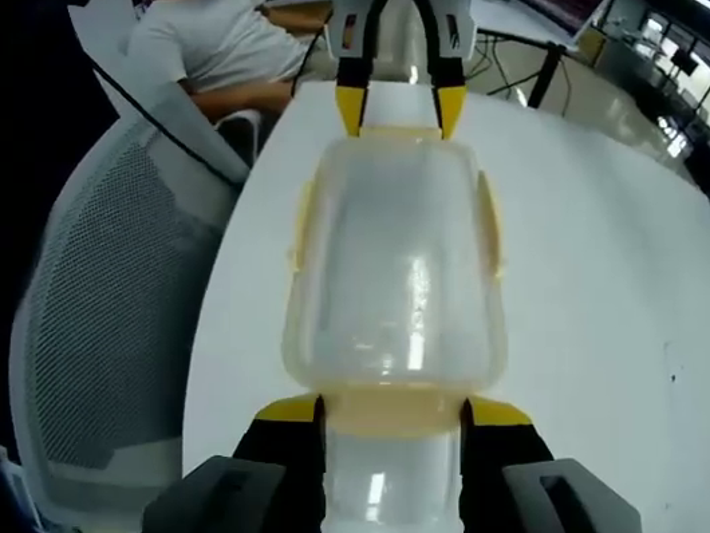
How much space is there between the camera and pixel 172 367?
27.6 centimetres

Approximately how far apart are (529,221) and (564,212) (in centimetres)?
6.6

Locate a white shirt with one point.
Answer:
(204,42)

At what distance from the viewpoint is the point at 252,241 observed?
11.30 inches

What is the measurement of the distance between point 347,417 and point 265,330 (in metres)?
0.15

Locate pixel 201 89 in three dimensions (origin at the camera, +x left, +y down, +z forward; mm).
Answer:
(437, -481, 582)

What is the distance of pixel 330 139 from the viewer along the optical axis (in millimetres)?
352

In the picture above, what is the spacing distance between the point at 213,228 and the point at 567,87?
10.478ft

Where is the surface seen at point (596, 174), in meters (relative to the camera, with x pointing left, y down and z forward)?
(-0.382, -0.155, 0.316)

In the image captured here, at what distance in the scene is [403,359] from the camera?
0.585ft

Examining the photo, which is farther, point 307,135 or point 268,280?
point 307,135

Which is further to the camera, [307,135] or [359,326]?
[307,135]

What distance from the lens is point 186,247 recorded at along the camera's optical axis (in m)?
0.29

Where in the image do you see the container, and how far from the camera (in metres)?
(395,269), 0.193 metres

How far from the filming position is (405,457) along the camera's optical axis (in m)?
0.19

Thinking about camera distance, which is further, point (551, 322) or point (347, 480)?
point (551, 322)

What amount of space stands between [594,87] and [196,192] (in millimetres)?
4093

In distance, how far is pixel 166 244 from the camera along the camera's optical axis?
0.26 m

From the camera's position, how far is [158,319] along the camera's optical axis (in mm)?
261
